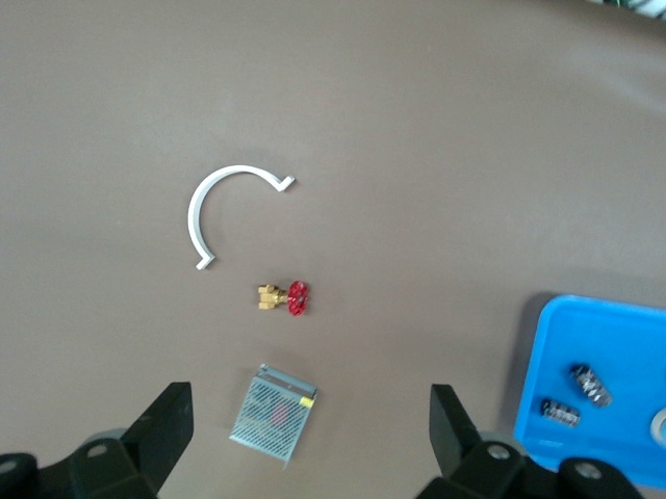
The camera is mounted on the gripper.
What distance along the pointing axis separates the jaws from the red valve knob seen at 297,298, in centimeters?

42.3 centimeters

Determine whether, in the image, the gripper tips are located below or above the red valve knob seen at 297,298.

Below

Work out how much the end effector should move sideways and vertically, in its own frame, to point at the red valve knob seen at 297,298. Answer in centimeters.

Left by 4.8 centimeters, down by 4.1 centimeters

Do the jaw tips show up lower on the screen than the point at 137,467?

No

